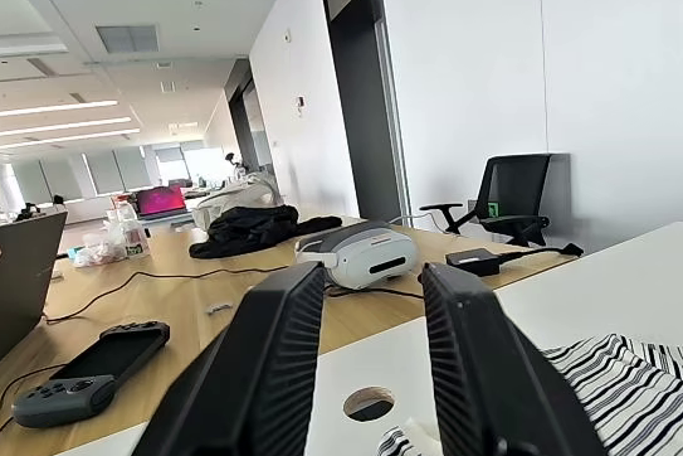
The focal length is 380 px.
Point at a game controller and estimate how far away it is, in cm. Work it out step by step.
Pixel: (69, 399)
Edges: (60, 379), (68, 423)
Apparent span = √((68 − 60)² + (423 − 379)²) = 45 px
True span ≈ 4.8 cm
Depth = focal length × true span / apparent span = 380 × 4.8 / 45 = 40.5 cm
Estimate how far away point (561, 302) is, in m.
0.495
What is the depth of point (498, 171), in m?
1.673
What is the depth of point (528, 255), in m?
0.706
